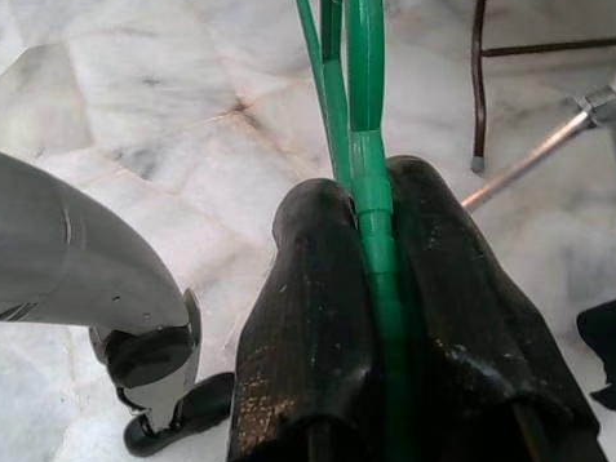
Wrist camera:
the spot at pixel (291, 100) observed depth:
111.3 centimetres
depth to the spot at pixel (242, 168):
102.2 centimetres
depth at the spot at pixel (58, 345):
84.5 centimetres
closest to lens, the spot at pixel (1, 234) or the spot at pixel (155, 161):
the spot at pixel (1, 234)
